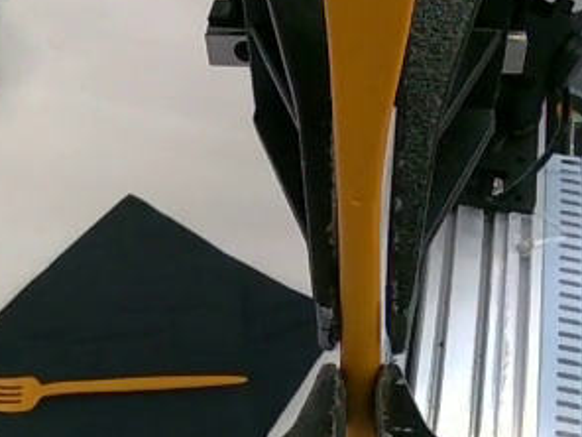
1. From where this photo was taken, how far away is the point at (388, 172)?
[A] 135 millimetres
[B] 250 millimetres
[A] 135 millimetres
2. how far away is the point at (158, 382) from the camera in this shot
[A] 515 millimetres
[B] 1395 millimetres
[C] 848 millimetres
[A] 515 millimetres
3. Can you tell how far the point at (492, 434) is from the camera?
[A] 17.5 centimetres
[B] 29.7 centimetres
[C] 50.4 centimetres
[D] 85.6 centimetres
[C] 50.4 centimetres
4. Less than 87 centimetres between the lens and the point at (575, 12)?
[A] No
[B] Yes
[B] Yes
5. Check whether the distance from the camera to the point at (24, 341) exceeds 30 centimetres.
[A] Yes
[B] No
[A] Yes
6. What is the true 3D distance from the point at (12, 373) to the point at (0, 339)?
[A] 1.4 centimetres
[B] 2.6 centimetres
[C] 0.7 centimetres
[B] 2.6 centimetres
